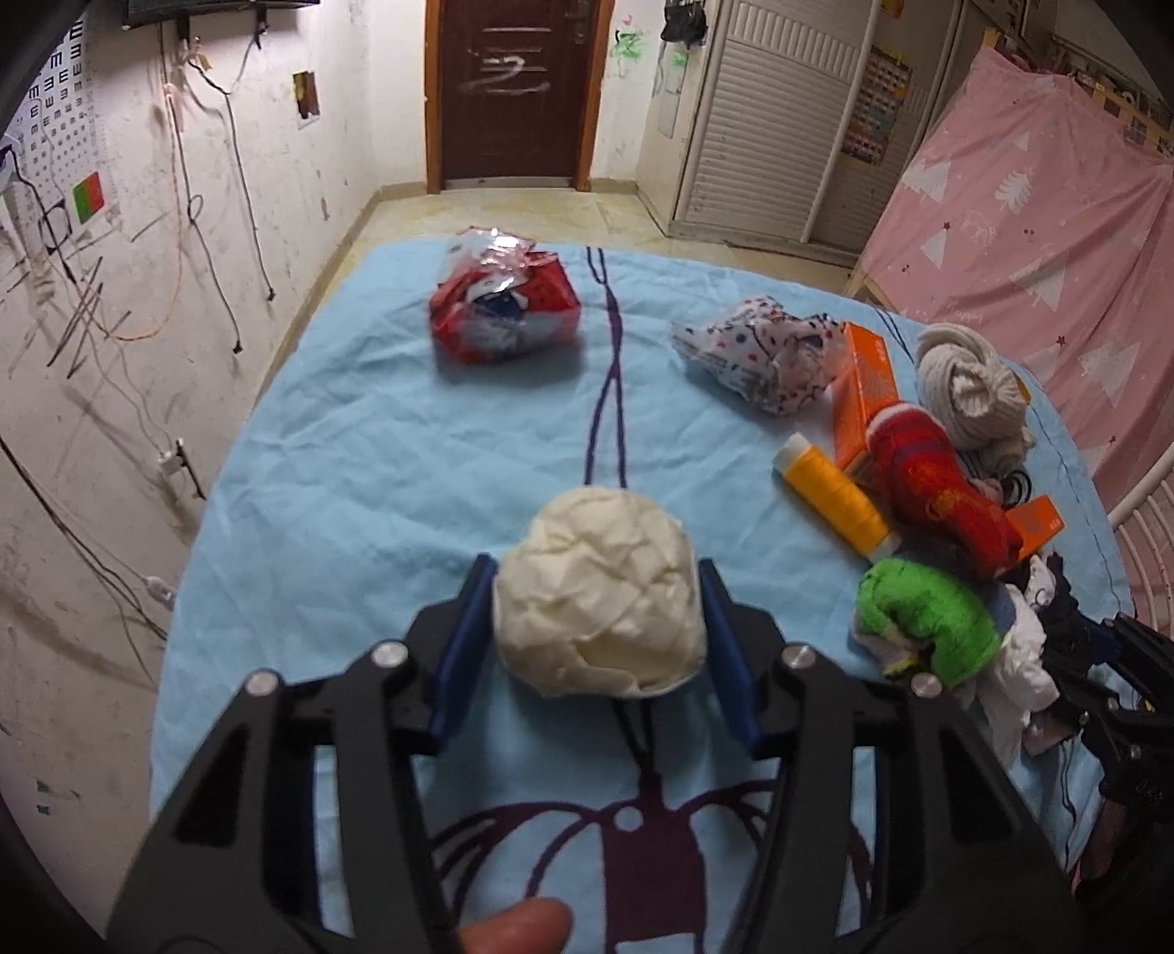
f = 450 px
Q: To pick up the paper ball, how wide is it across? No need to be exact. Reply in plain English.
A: My estimate is 4 cm.
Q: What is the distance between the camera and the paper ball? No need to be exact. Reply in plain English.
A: 9 cm, roughly.
